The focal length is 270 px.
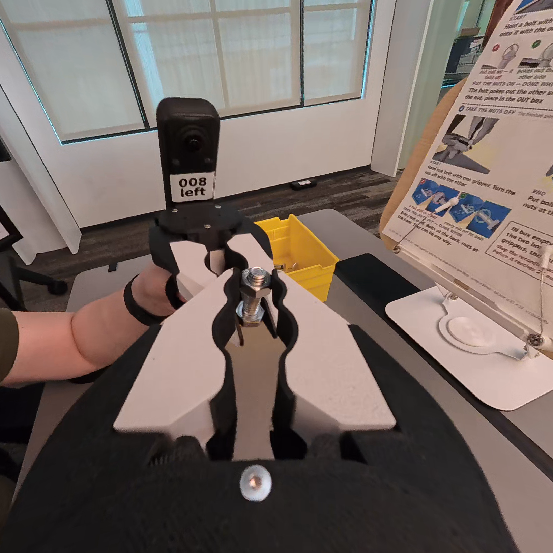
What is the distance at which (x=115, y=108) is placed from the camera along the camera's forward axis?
229.9cm

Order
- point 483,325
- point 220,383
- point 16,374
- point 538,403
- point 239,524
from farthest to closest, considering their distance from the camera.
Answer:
point 483,325, point 538,403, point 16,374, point 220,383, point 239,524

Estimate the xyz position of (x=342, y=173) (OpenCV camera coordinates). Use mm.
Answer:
(794, -1264, 3535)

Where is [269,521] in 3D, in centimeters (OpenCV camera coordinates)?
(-0.1, 4.1, 4.3)

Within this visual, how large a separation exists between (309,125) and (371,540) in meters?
3.41

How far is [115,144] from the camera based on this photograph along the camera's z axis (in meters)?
2.35

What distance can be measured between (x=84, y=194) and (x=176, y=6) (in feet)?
5.46

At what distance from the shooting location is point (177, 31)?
2.26 m

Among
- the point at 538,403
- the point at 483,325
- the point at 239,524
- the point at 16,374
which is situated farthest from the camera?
the point at 483,325

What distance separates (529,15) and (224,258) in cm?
41.7

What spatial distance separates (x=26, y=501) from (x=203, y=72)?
3.07 metres

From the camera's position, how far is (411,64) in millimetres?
2784

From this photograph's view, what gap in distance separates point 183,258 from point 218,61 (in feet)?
9.72

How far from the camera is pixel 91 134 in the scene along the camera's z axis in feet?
7.56

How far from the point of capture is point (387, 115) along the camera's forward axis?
316.0cm

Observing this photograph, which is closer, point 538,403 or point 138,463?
point 138,463

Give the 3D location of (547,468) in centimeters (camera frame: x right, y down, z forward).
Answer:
(29.8, 21.5, 30.8)

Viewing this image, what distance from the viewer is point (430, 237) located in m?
0.39

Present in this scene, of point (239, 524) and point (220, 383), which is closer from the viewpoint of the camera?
point (239, 524)

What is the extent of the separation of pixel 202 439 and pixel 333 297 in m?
0.50

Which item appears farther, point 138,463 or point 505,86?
point 505,86

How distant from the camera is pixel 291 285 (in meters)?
0.12

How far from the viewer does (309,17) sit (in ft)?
8.54
